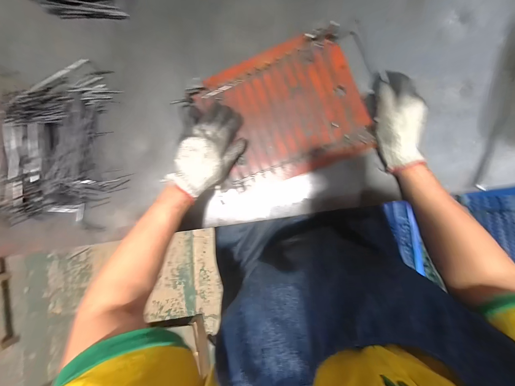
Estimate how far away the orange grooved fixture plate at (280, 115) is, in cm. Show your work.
Edge pixels: (197, 104), (341, 49)
Physical size ≈ 28.8 cm
Size in pixels = √((341 - 197)² + (104 - 49)²) = 154 px
Focal length ≈ 220 px
Distance from the camera = focal length · physical size / size in pixels = 220 · 28.8 / 154 = 41.1 cm
